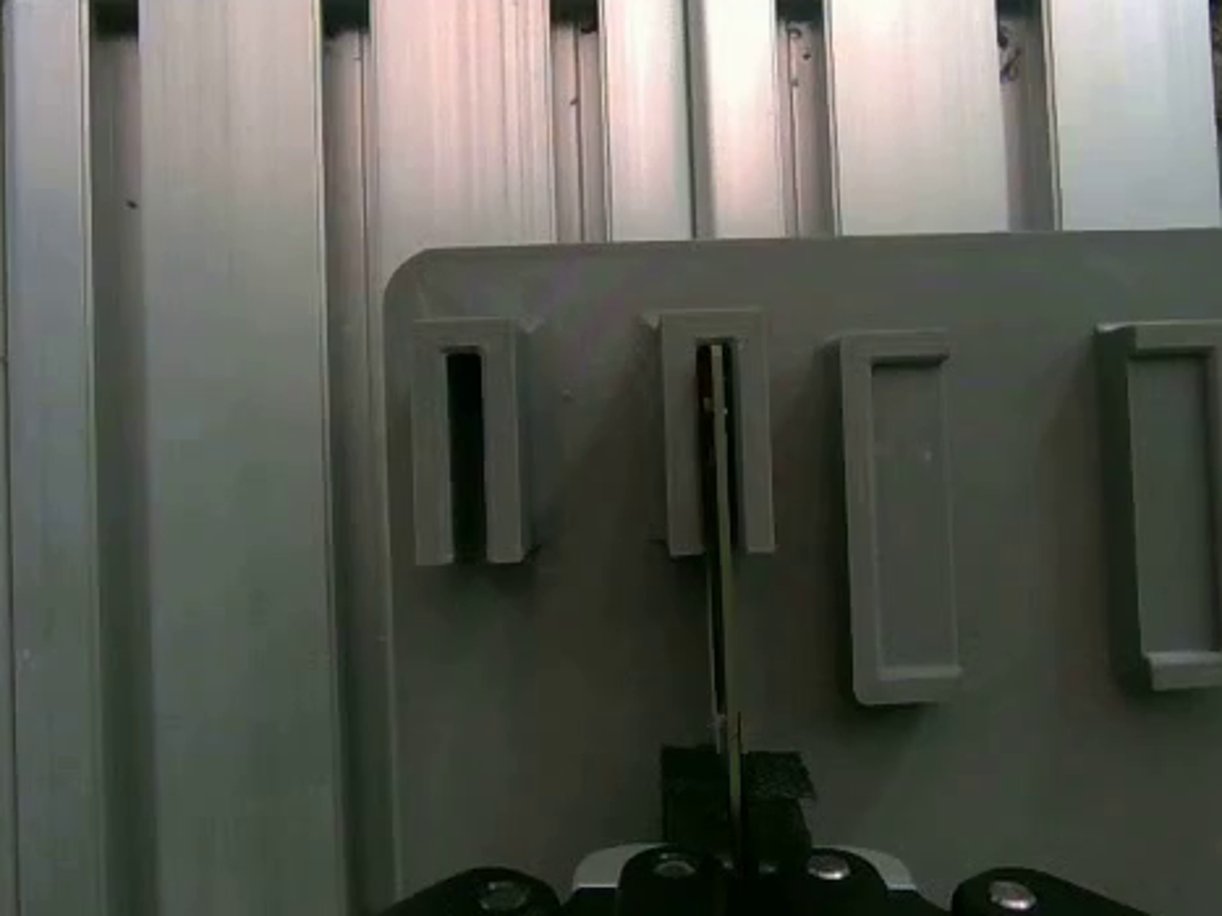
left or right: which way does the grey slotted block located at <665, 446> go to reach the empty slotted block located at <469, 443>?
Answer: left
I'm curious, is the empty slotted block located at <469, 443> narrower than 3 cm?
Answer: yes
